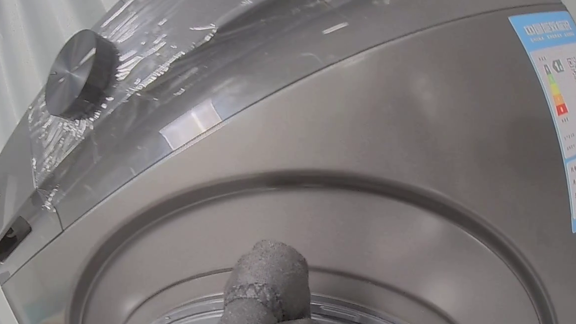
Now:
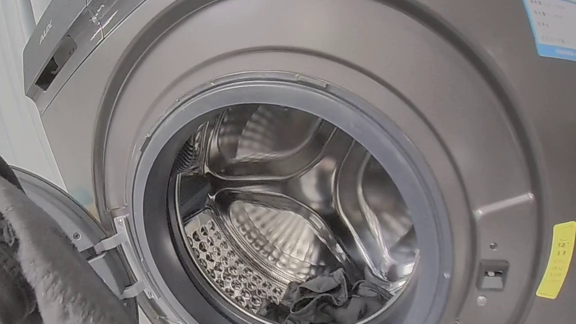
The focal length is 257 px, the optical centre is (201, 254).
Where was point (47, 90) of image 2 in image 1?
[5, 263]
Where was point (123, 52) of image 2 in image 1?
[88, 252]
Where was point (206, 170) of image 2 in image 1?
hidden
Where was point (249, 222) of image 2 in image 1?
out of view
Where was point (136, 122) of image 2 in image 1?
[115, 323]
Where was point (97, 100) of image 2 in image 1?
[65, 293]
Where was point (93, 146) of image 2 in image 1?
out of view
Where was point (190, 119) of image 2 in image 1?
out of view
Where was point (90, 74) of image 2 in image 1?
[51, 264]
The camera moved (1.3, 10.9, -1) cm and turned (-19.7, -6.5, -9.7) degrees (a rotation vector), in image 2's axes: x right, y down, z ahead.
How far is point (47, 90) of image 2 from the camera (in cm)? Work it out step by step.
Same point in image 1: (5, 263)
Lens distortion: too large to triangulate
Estimated depth ~ 29.0 cm
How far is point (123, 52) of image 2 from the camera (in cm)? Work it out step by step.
Same point in image 1: (88, 252)
Lens distortion: too large to triangulate
Estimated depth ~ 19.8 cm
